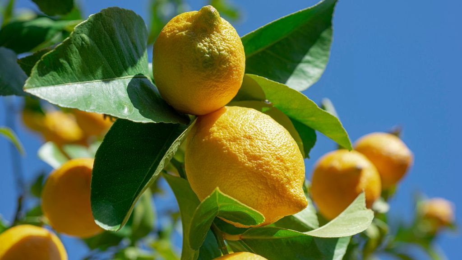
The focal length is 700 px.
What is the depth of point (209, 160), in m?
0.405
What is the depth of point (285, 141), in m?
0.418
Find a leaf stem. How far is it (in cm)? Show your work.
Pixel: (219, 239)
Endpoints: (212, 223), (226, 254)
Apparent size = √((226 − 212)² + (254 − 223)²) = 34 px
Actual size ≈ 2.1 cm
Distance from the camera = focal length × actual size ÷ apparent size = 700 × 2.1 ÷ 34 = 43.2 cm
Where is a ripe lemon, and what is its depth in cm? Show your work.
Pixel: (247, 162)
Endpoints: (192, 128), (307, 201)
Apparent size = √((307 − 192)² + (201 − 128)²) = 136 px
Actual size ≈ 7.9 cm
Distance from the camera = focal length × actual size ÷ apparent size = 700 × 7.9 ÷ 136 = 40.7 cm
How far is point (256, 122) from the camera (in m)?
0.421
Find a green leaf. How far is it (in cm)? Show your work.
Pixel: (103, 70)
Endpoints: (43, 56), (186, 118)
Apparent size = √((186 − 43)² + (118 − 56)²) = 156 px
Actual size ≈ 8.7 cm
Distance from the camera = focal length × actual size ÷ apparent size = 700 × 8.7 ÷ 156 = 39.0 cm
